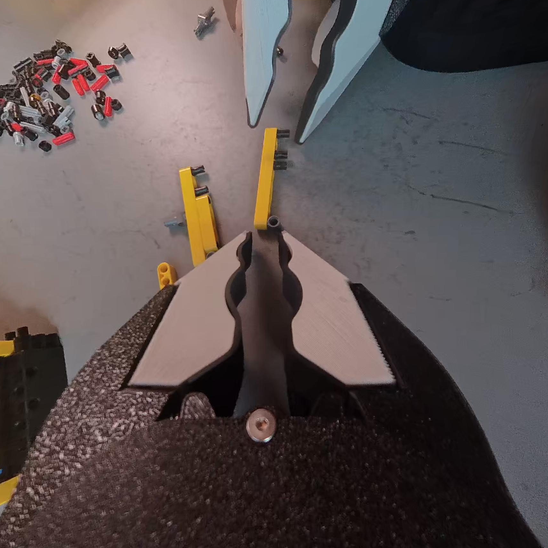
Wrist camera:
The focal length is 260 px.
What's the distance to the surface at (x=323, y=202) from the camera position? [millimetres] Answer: 159 millimeters.
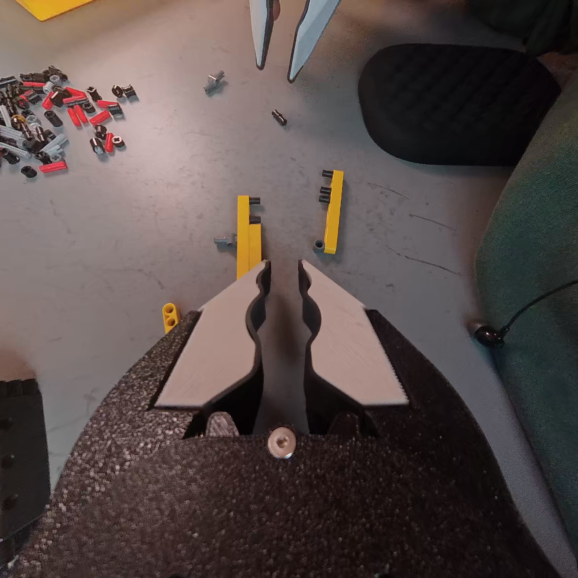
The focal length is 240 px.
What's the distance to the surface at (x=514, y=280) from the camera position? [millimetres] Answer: 154 millimeters.
